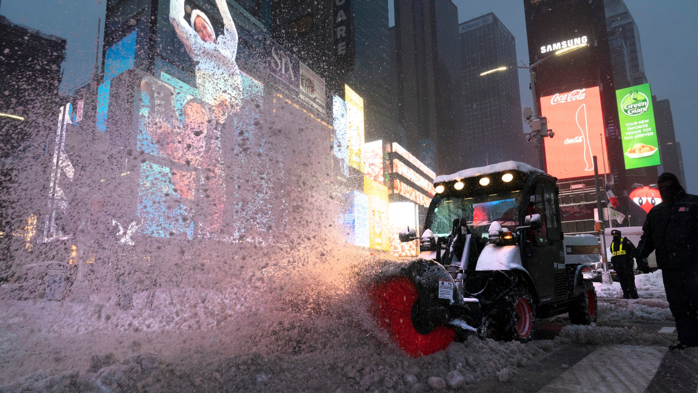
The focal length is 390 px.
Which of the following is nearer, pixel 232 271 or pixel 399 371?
pixel 399 371

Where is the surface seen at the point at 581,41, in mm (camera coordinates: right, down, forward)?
(30714, -20362, 50938)

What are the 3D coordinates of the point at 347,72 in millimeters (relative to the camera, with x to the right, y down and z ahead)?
(-139, -11446, 35688)

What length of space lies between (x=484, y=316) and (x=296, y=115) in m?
4.00

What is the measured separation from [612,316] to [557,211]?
2.44 meters

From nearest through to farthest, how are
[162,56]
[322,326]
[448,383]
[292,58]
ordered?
[448,383] < [322,326] < [162,56] < [292,58]

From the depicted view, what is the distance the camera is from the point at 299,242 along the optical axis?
512 cm

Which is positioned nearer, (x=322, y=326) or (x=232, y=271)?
(x=322, y=326)

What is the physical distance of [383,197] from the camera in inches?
1854

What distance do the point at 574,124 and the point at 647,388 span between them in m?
46.5

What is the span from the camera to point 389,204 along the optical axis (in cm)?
5091

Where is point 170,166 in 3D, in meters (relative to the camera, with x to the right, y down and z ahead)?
(-2.30, -0.39, 4.99)

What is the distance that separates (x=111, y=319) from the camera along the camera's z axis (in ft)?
15.8

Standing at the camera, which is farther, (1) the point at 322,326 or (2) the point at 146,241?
(2) the point at 146,241

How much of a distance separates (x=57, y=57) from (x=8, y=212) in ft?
128

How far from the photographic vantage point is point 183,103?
10.5 meters

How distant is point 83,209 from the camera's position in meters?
5.42

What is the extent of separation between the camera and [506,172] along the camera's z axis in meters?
5.00

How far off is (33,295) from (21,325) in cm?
486

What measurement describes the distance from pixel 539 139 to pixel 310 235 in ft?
37.9

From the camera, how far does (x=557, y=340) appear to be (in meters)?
4.75

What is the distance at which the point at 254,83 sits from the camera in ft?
18.9

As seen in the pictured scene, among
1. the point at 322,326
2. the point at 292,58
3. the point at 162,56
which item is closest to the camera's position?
the point at 322,326
